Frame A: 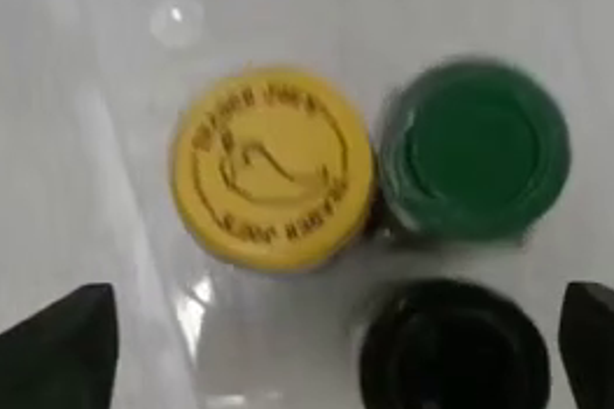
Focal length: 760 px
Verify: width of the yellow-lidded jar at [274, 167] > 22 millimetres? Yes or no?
Yes.

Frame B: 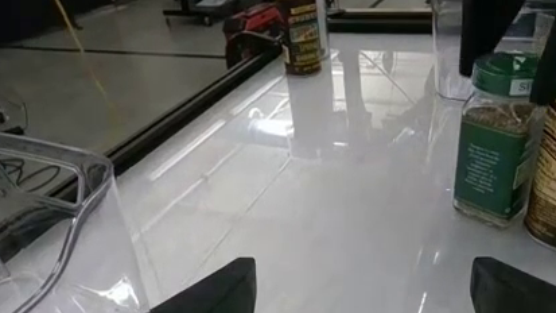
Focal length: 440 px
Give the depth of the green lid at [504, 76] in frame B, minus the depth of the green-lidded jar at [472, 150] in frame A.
64 millimetres.

